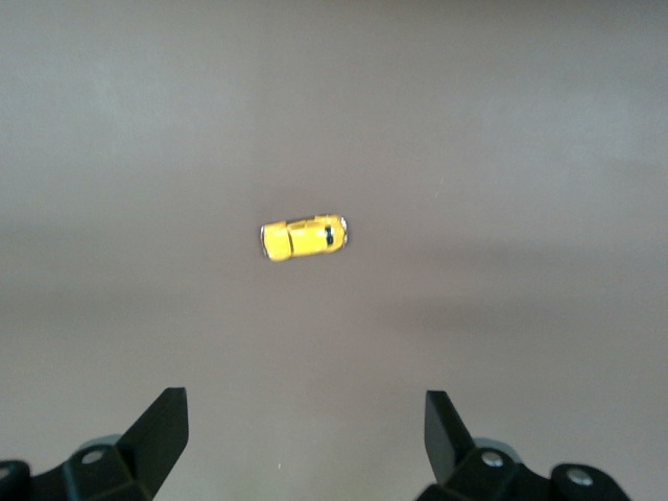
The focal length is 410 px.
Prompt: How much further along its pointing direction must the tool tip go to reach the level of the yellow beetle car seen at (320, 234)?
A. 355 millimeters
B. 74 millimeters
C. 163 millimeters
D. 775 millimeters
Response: A

